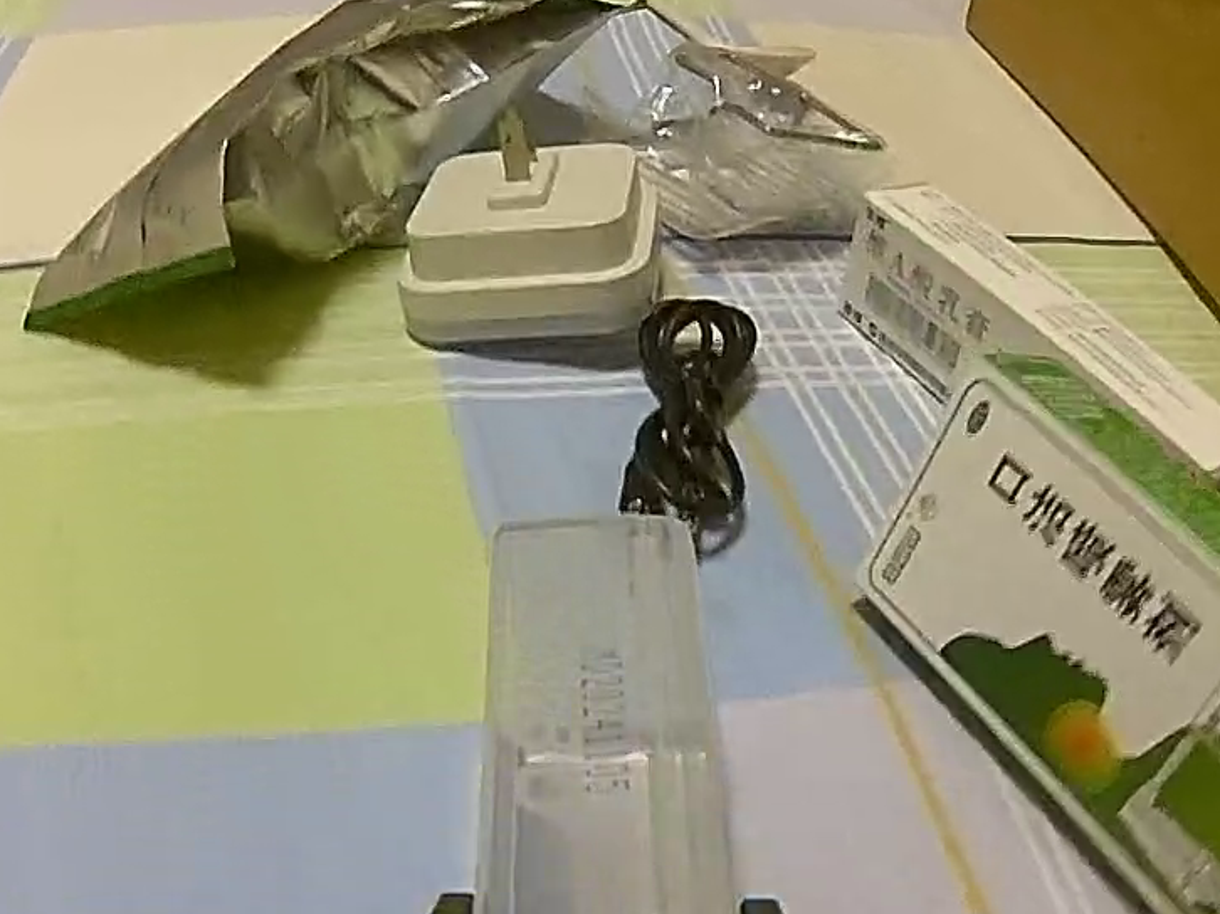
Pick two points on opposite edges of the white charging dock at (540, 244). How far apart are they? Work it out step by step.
Real size ≈ 6.2 cm
Edges: (406, 253), (658, 238)
Size in the image = √((658 − 406)² + (253 − 238)²) = 252 px
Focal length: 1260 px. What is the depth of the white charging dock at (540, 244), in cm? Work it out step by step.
Distance from the camera = focal length × real size ÷ size in the image = 1260 × 6.2 ÷ 252 = 31.0 cm
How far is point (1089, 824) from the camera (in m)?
0.210
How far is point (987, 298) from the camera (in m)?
0.291
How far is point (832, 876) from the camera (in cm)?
21.3
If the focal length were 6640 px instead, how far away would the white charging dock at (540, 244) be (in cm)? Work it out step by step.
Distance from the camera = focal length × real size ÷ size in the image = 6640 × 6.2 ÷ 252 = 163.4 cm
